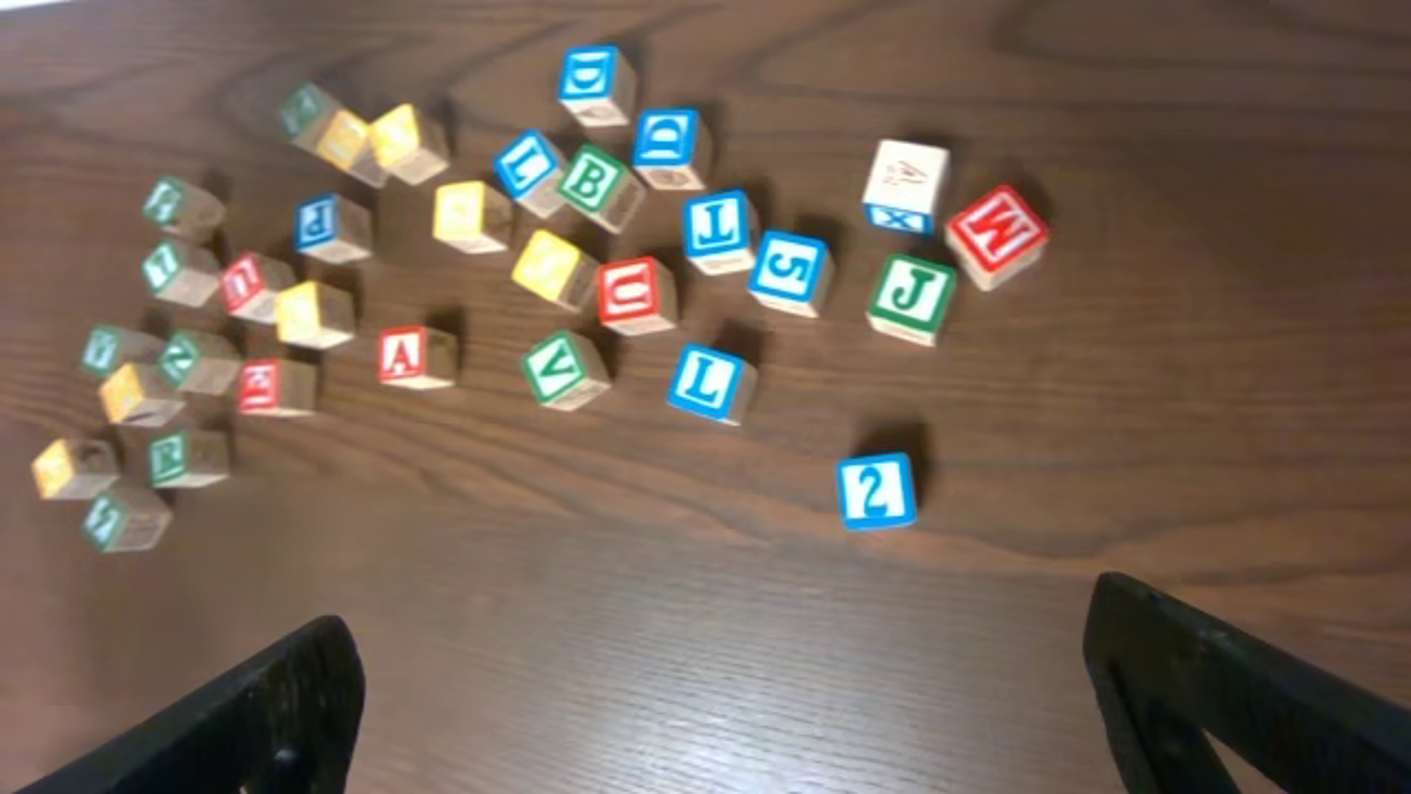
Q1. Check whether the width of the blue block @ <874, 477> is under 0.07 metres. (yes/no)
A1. yes

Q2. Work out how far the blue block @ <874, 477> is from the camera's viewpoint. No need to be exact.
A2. I'd say 30 centimetres.

